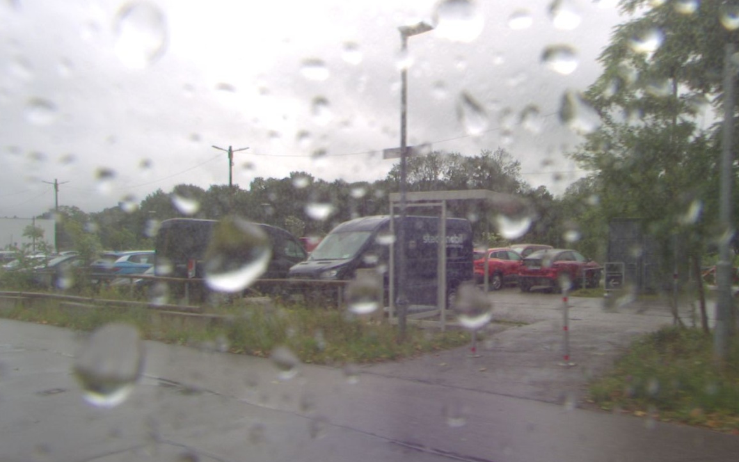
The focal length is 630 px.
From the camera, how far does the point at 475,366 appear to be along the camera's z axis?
7.53 metres

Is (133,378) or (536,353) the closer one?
(133,378)

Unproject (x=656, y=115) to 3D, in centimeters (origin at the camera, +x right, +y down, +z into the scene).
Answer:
(513, -198, 1096)

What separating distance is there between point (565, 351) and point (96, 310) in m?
8.11

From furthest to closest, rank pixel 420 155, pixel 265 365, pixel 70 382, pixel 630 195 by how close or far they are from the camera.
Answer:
pixel 630 195 → pixel 420 155 → pixel 265 365 → pixel 70 382

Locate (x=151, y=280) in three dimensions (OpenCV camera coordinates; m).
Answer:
(-5.37, 1.20, 16.04)

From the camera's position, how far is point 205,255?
1747 cm

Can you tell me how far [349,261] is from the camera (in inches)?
547

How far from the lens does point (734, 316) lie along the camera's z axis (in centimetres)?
651

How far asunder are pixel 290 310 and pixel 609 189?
6702 millimetres

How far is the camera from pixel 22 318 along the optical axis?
13844mm

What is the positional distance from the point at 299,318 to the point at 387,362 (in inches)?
75.5

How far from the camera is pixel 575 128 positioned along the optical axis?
1122cm

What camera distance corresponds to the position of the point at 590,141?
10.6 meters

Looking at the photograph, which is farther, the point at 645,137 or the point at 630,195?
the point at 630,195

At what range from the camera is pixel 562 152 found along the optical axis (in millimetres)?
11784

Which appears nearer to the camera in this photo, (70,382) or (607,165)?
(70,382)

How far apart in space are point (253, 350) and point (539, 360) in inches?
150

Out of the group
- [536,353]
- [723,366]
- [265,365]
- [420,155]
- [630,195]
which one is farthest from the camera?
[630,195]

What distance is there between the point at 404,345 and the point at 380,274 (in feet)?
13.3

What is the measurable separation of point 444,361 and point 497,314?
804 cm

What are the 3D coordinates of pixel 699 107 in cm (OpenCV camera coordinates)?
(508, -183, 936)

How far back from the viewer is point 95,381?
6909 millimetres
